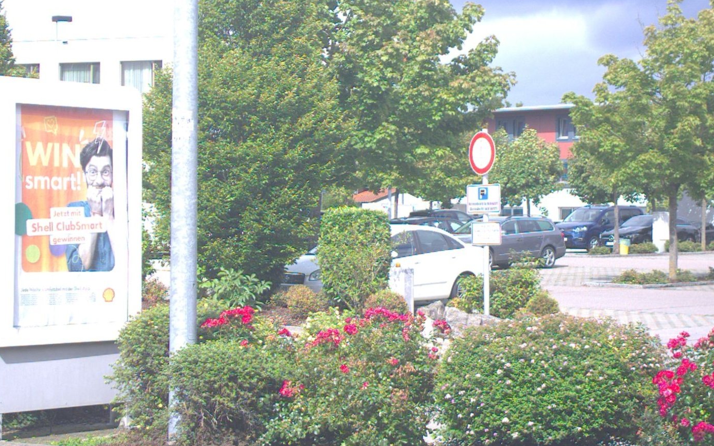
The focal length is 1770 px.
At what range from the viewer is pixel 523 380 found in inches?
405

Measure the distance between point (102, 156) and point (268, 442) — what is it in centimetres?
309

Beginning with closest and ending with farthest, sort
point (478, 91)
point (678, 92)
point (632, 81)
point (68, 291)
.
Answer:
1. point (68, 291)
2. point (478, 91)
3. point (678, 92)
4. point (632, 81)

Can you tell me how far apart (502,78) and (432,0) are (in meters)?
1.86

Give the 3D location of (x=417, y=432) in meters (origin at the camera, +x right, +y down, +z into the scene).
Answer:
(0.37, 1.26, 10.71)

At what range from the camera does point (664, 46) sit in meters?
39.0

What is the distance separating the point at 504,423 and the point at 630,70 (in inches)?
1223

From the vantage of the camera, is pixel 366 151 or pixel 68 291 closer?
pixel 68 291

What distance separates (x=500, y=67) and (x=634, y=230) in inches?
1209

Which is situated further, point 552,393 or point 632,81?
point 632,81

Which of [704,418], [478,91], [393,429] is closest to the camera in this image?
[704,418]

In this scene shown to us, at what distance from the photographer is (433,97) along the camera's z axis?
99.8 feet

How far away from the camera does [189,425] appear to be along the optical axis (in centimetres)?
1207

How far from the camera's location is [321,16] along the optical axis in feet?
90.5

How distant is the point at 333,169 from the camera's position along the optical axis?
27.0 metres

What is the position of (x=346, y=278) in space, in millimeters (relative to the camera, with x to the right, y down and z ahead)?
(-145, 771, 24833)

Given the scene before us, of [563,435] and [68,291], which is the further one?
[68,291]

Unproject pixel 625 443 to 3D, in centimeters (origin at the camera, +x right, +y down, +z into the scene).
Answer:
(161, 132, 1063)

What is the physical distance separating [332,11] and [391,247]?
14.6 feet

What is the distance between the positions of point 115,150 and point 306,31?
1398 cm

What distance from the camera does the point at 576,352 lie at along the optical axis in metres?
10.3

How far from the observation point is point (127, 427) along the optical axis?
1404 cm

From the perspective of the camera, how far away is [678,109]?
38.2 meters
